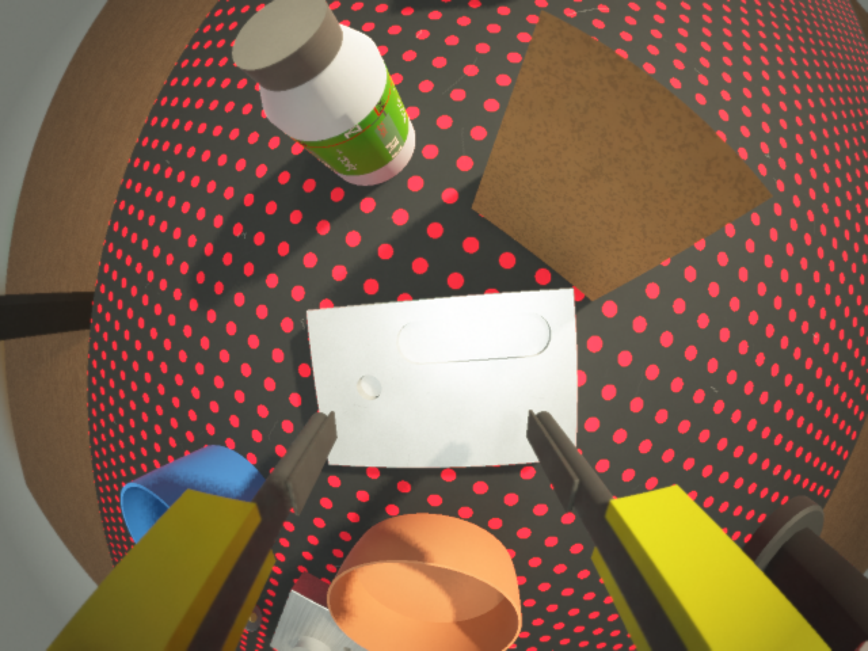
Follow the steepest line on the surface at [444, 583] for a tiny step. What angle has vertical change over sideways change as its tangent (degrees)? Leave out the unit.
0

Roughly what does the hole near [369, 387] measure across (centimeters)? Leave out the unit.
1

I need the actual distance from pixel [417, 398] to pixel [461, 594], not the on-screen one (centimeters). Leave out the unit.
13

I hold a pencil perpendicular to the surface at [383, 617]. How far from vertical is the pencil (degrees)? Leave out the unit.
85

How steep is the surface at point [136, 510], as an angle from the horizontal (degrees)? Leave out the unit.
89

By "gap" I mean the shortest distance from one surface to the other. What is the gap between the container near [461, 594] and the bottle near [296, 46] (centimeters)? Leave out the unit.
16

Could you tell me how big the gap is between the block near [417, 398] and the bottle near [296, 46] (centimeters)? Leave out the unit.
6

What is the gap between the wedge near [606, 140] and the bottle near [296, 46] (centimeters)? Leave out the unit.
4

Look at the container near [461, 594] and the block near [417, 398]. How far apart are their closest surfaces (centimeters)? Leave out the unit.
4

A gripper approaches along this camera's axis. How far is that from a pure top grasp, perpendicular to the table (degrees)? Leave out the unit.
9

